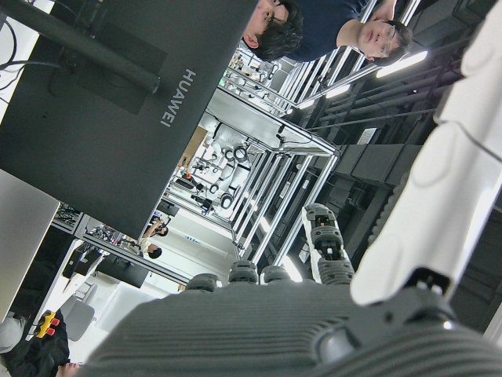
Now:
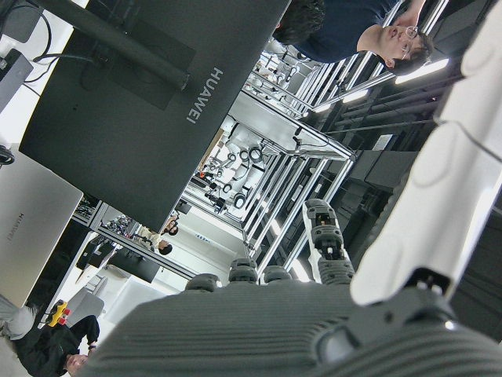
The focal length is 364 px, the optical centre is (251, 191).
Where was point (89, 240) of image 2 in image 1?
[75, 248]
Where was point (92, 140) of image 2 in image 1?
[64, 148]
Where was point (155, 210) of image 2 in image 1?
[133, 217]
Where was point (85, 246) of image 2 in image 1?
[71, 254]
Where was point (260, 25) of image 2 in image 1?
[231, 24]
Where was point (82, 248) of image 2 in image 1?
[68, 256]
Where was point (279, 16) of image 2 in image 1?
[249, 17]
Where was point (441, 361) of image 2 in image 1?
on the gripper
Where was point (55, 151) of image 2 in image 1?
[26, 161]
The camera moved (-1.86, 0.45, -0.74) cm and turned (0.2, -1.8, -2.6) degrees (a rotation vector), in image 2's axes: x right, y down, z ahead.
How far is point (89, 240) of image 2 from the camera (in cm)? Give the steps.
In image 1: (75, 248)
Lens distortion: small
With the camera's turn undone = (75, 248) rotated by (-0.2, 1.8, 2.6) degrees = (86, 241)
Disparity in x = 86 - 89 = -3 px, too small to triangulate
Depth by eye: about 220.4 cm
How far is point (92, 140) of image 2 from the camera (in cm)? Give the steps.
In image 1: (64, 148)
Lens distortion: small
With the camera's turn undone = (64, 148) rotated by (-0.2, 1.8, 2.6) degrees = (80, 142)
Disparity in x = 80 - 92 = -12 px
Pixels from centre = 80 - 251 = -171 px
Depth = (focal length * move right - pixels from centre * move ahead) / disparity = (364 * (-1.86) - (-171) * (-0.74)) / (-12) = (-677.04 - 126.54) / (-12) = -803.58 / (-12) = 67.0 cm
